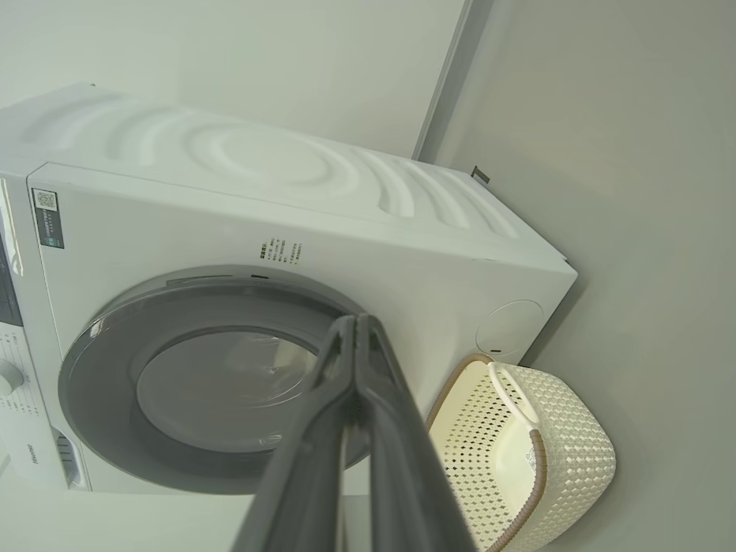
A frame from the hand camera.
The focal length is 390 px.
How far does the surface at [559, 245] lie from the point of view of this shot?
641 millimetres.

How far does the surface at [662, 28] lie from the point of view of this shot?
520 millimetres.

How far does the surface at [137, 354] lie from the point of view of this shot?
465 millimetres.

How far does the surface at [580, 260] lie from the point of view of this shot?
599 millimetres.

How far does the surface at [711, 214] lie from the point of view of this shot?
432 millimetres.

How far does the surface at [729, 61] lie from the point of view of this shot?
433 millimetres.

